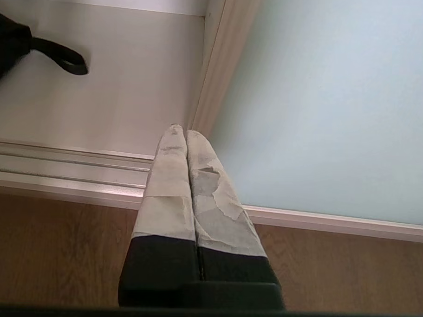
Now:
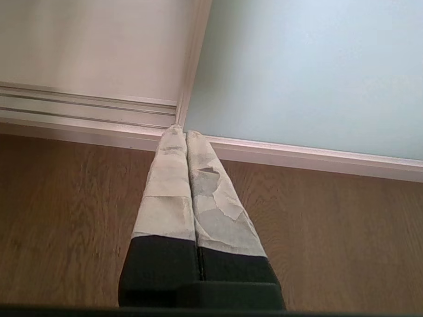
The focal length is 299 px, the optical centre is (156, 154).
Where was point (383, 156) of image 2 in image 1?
[408, 223]
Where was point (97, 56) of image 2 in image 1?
[90, 105]
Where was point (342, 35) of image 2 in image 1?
[378, 135]
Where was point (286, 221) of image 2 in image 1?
[298, 293]
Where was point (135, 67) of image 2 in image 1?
[132, 117]
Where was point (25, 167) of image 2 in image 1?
[10, 231]
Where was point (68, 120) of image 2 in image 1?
[57, 181]
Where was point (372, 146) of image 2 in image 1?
[396, 216]
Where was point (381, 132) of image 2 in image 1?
[409, 207]
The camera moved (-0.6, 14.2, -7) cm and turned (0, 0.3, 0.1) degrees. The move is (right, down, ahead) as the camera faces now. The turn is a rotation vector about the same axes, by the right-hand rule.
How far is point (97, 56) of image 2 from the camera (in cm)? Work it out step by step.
Match in image 1: (90, 105)
Lens distortion: small
With the camera's turn undone = (90, 105) rotated by (0, -0.3, -0.1) degrees = (88, 105)
Disparity in y = 105 - 56 = 49 px
Pixels from centre = 105 - 154 = -49 px
Depth = (focal length * move down - pixels from centre * move ahead) / disparity = (299 * 14.2 - (-49) * (-7)) / 49 = (4245.8 - 343) / 49 = 3902.8 / 49 = 79.6 cm
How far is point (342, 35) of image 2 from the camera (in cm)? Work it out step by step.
Match in image 1: (378, 135)
Lens distortion: small
With the camera's turn undone = (378, 135) rotated by (0, -0.3, -0.1) degrees = (376, 135)
Disparity in y = 135 - 35 = 100 px
Pixels from centre = 135 - 154 = -19 px
Depth = (focal length * move down - pixels from centre * move ahead) / disparity = (299 * 14.2 - (-19) * (-7)) / 100 = (4245.8 - 133) / 100 = 4112.8 / 100 = 41.1 cm
